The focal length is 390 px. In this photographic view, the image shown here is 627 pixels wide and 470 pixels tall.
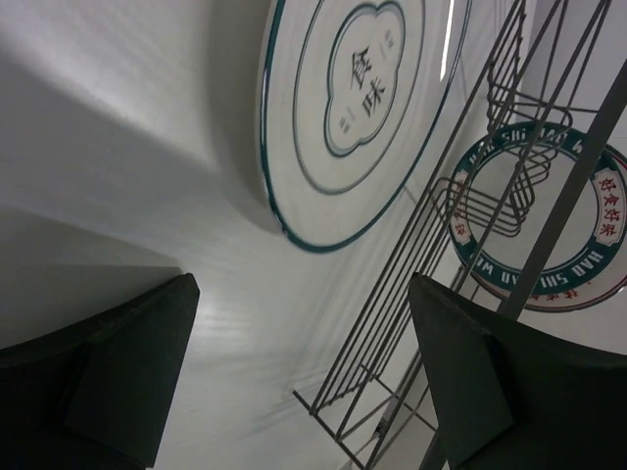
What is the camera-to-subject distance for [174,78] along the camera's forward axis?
11.0 cm

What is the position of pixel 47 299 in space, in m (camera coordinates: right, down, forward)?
(-0.076, 0.018, 0.107)

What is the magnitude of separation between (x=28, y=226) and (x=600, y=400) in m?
0.121

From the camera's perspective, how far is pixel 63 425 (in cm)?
7.1

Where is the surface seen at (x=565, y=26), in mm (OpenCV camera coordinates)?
(336, -282, 515)

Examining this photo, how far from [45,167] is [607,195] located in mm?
467

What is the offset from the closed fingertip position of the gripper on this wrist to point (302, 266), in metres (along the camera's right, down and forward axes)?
(-0.002, 0.000, 0.074)

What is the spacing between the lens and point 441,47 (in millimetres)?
247

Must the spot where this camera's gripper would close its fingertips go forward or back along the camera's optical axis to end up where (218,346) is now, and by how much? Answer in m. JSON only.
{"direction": "forward", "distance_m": 0.038}

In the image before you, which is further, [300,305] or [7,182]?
[300,305]

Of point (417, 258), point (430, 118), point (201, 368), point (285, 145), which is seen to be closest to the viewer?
point (285, 145)

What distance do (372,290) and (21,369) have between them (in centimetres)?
30.7

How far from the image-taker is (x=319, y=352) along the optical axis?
312mm

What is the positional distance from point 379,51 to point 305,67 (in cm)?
5.8

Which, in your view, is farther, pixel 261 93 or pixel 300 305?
pixel 300 305

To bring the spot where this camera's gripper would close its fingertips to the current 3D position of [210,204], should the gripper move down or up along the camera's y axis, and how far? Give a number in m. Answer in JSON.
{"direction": "up", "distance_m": 0.030}

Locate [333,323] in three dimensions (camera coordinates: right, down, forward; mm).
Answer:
(13, 71, 309)

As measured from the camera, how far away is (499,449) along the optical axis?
0.079 m

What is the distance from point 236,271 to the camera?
17.3 cm

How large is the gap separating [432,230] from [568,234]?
0.137 meters

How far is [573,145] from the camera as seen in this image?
1.291 feet

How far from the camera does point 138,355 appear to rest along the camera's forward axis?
10.1cm

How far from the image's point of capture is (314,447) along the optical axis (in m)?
0.428

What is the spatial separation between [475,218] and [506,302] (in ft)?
0.651

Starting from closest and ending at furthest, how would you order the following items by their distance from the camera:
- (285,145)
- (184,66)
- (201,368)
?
1. (184,66)
2. (285,145)
3. (201,368)

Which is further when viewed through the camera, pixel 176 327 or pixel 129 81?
pixel 176 327

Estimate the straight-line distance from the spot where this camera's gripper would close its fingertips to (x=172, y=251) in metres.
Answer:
0.048
